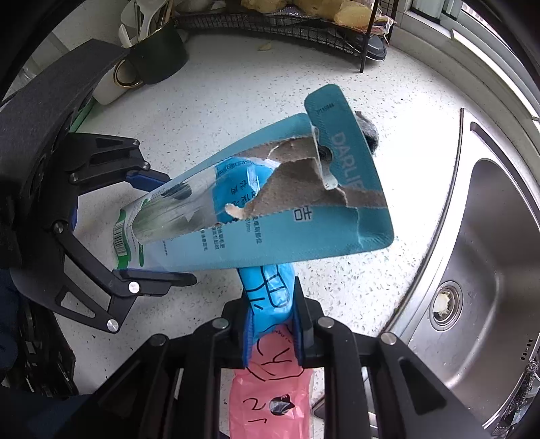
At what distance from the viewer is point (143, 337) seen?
6.01 inches

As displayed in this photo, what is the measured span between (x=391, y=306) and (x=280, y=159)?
0.135 meters

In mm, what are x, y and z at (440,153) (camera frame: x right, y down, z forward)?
(175, -80, 149)

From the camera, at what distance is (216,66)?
20.7cm

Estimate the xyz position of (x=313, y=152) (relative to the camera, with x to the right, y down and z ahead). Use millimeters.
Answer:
(17, -31, 78)

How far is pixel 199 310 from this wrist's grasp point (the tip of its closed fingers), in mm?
69

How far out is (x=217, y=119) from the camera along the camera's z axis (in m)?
0.185

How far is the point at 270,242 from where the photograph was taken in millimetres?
85

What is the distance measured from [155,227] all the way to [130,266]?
5.4cm

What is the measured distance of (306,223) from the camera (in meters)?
0.078

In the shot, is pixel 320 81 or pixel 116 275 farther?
pixel 320 81

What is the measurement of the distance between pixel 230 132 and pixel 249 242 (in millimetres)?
136

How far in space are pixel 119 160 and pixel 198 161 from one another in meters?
0.075

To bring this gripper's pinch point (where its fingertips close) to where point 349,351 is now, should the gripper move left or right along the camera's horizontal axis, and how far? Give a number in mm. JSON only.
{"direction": "right", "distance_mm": 26}

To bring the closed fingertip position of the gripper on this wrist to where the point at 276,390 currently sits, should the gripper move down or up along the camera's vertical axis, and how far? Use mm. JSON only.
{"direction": "down", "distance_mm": 46}

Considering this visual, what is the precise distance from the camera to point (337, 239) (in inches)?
2.86

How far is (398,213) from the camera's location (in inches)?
5.74

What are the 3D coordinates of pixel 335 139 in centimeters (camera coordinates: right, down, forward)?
(2.4, -3.4, 7.0)

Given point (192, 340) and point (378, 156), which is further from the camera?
point (378, 156)

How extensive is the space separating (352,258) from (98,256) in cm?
26.4

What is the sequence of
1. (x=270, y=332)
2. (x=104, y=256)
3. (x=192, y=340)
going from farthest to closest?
(x=104, y=256) > (x=270, y=332) > (x=192, y=340)

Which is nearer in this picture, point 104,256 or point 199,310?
point 199,310

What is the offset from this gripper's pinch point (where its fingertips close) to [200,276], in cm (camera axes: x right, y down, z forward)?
(-5.8, 0.1, 2.8)

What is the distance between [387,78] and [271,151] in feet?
0.729

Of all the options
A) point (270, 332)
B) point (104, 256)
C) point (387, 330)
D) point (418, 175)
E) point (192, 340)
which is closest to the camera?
point (192, 340)

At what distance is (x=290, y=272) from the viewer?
0.319 ft

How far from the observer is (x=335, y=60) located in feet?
0.610
